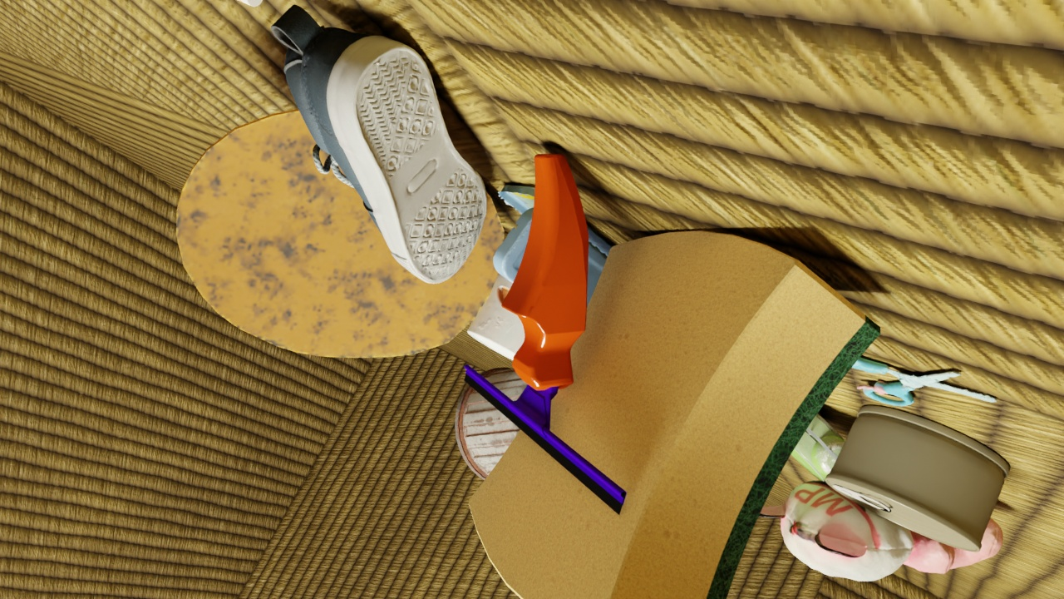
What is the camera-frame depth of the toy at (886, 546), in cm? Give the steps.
Opposite edges: (760, 510), (983, 560)
Actual size across the view ≈ 22.9 cm
Apparent size = √((983 - 760)² + (560 - 510)²) = 229 px
Focal length ≈ 760 px
Depth = focal length × actual size / apparent size = 760 × 22.9 / 229 = 76.0 cm
